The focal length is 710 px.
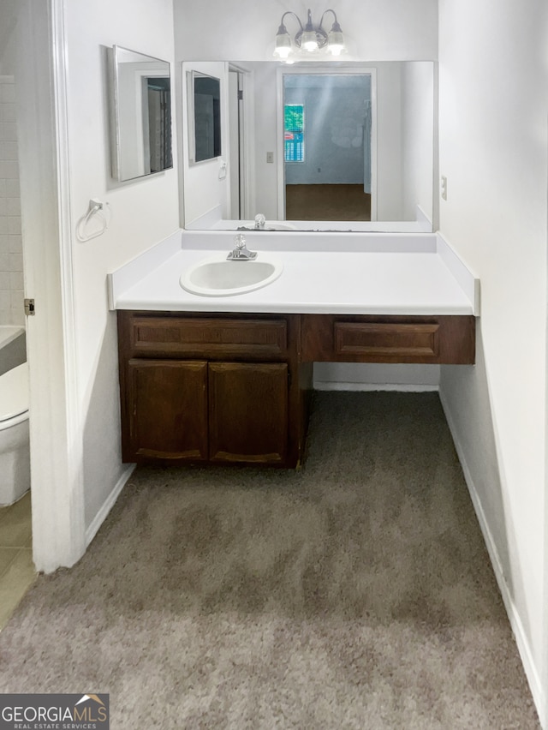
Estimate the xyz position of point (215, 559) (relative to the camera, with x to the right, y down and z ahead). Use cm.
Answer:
(-19, 61, 225)

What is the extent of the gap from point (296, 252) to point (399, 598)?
187 centimetres

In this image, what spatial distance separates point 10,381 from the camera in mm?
2797

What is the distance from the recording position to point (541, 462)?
159 centimetres

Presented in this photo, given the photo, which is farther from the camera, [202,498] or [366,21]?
[366,21]

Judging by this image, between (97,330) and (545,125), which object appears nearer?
(545,125)

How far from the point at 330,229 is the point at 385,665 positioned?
2.18 m

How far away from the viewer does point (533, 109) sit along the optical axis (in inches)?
65.9

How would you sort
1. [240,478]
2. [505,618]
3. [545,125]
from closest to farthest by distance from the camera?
[545,125] → [505,618] → [240,478]

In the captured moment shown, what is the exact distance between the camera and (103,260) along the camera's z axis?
7.96 feet

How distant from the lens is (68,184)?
2.07 metres

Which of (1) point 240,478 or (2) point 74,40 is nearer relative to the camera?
(2) point 74,40

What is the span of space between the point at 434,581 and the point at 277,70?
2.39m

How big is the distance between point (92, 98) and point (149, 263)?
803 millimetres

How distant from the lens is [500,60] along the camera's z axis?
2021 millimetres

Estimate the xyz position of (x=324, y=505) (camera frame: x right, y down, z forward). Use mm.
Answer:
(186, 511, 2598)

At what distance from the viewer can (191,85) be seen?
3.33 m

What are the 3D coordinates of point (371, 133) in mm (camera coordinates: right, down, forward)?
(459, -1094, 3359)

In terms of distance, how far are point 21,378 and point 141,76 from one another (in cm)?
126

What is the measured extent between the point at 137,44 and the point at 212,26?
662 millimetres

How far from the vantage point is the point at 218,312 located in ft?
8.53

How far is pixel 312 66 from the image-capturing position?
330cm

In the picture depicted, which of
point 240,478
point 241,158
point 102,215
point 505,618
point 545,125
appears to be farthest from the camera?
point 241,158
